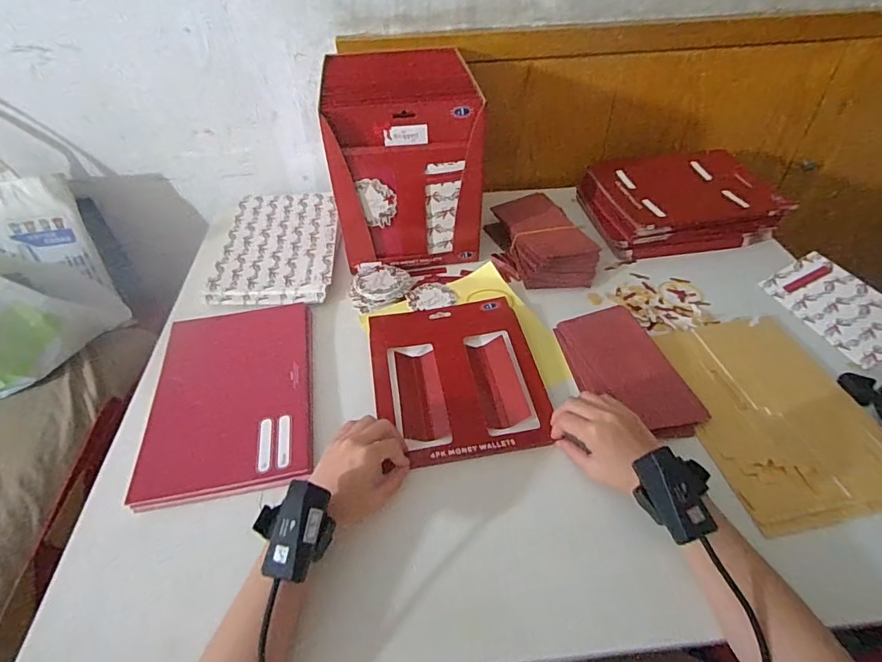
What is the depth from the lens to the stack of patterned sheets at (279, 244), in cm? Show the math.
Opposite edges: (207, 278), (332, 277)
Actual size parallel to the image plane ≈ 20.1 cm
Size in the image = √((332 − 207)² + (278 − 277)²) = 125 px
Focal length ≈ 470 px
Depth = focal length × actual size ÷ size in the image = 470 × 20.1 ÷ 125 = 75.6 cm
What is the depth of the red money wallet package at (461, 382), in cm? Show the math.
Opposite edges: (374, 398), (540, 374)
Actual size parallel to the image plane ≈ 20.5 cm
Size in the image = √((540 − 374)² + (398 − 374)²) = 168 px
Depth = focal length × actual size ÷ size in the image = 470 × 20.5 ÷ 168 = 57.4 cm
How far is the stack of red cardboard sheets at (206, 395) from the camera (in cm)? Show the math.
Opposite edges: (218, 315), (218, 496)
Actual size parallel to the image plane ≈ 21.6 cm
Size in the image = 496 − 315 = 181 px
Depth = focal length × actual size ÷ size in the image = 470 × 21.6 ÷ 181 = 56.1 cm
